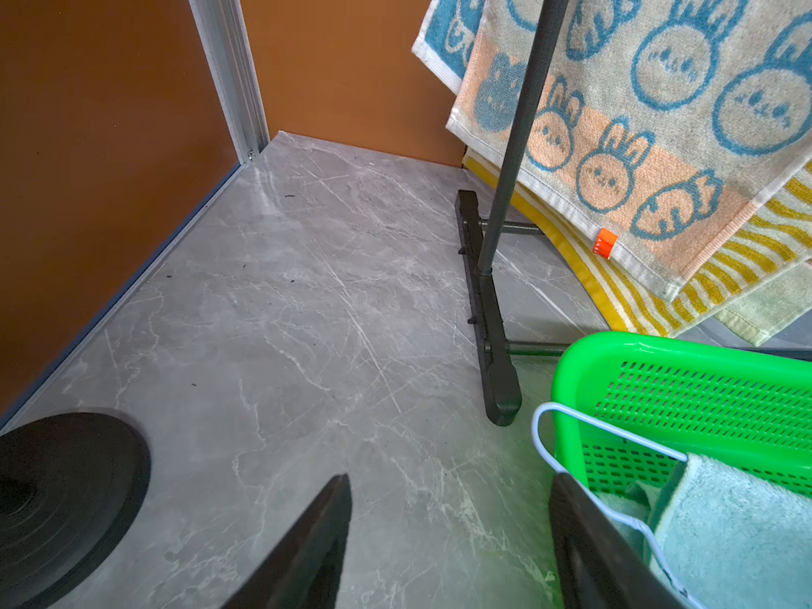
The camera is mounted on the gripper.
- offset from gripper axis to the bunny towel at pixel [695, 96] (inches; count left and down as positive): [-6.2, -3.9]
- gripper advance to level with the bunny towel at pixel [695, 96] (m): 0.191
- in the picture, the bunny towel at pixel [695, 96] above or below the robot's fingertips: above
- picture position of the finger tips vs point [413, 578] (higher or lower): higher
